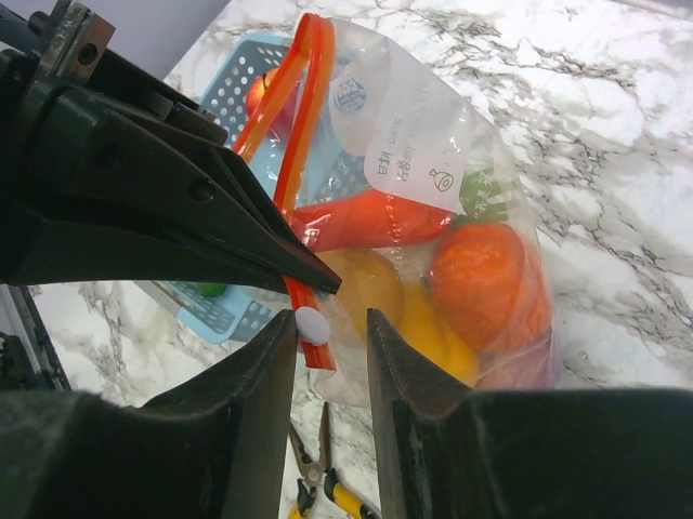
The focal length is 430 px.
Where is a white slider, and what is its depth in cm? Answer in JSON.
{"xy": [311, 324], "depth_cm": 15.4}
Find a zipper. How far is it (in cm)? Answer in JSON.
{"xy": [313, 95], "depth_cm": 18.9}
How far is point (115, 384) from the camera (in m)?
0.50
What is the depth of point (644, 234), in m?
0.33
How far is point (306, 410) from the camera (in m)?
0.39
